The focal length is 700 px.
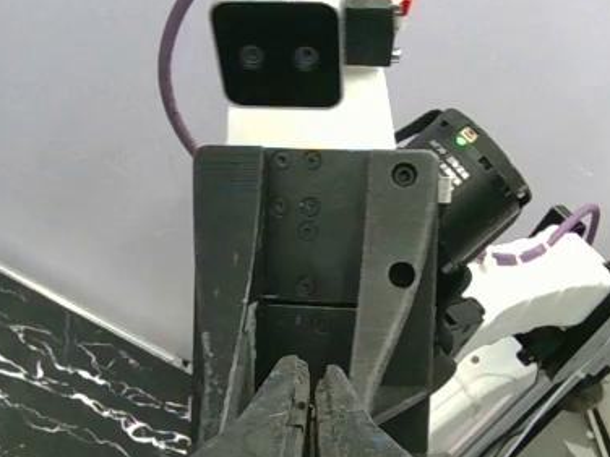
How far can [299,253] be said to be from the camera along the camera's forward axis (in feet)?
0.749

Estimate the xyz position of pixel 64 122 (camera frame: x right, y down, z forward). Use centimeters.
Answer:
(-25.0, -10.9, 74.6)

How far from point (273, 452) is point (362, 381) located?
9.2cm

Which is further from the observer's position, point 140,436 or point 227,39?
point 140,436

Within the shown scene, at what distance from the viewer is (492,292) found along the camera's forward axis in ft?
1.367

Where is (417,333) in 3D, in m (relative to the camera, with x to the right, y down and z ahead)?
(0.035, 0.032, 0.213)

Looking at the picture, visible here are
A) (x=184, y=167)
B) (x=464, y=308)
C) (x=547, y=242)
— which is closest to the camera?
(x=464, y=308)

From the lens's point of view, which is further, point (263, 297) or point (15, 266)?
point (15, 266)

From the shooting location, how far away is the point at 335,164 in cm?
22.9

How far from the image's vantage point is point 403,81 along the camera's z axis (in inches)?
27.64

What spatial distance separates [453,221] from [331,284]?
0.093m

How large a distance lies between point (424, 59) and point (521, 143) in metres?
0.133

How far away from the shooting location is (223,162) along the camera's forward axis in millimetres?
221

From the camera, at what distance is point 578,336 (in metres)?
0.533

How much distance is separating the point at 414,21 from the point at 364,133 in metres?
0.471

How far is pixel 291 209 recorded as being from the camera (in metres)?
0.230

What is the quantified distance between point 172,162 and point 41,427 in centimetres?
29.7

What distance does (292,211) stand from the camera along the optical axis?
230 millimetres

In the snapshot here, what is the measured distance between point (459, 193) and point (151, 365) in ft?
1.861

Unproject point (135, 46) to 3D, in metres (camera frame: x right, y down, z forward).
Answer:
(-0.166, -0.177, 0.708)

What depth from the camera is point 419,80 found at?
2.300ft

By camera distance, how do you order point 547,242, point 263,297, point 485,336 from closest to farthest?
1. point 263,297
2. point 485,336
3. point 547,242
